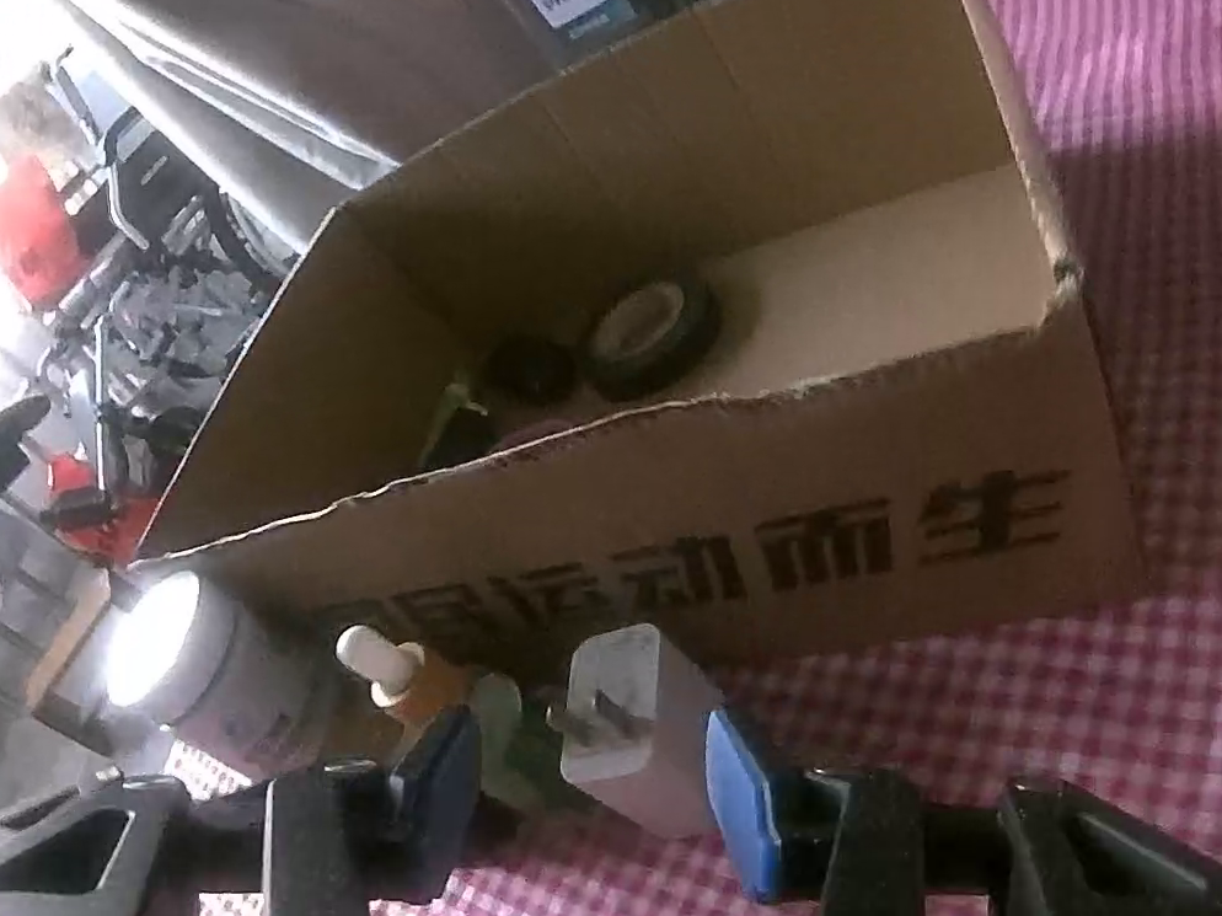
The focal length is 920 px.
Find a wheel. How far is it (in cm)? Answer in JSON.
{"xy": [652, 339], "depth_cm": 34.6}
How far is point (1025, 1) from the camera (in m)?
0.354
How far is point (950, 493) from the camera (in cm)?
17.1
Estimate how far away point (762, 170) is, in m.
0.338
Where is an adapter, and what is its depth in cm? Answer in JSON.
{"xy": [638, 739], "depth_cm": 20.4}
